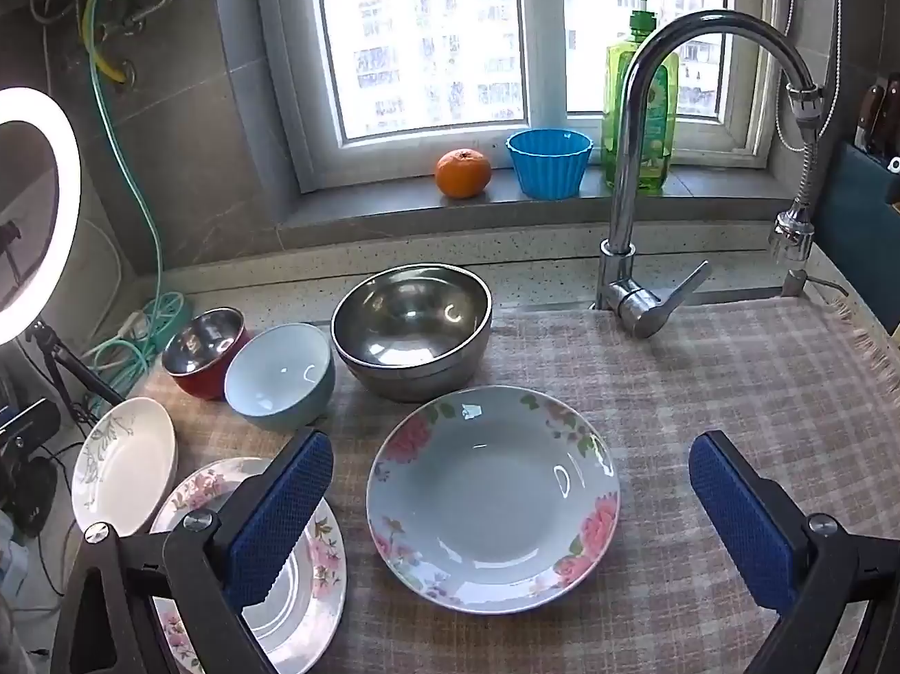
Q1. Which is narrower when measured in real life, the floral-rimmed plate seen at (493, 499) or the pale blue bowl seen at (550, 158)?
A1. the pale blue bowl

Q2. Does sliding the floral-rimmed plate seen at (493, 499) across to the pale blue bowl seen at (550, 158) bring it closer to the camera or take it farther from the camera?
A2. farther

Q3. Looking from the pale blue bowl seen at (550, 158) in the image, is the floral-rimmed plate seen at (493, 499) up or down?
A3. down

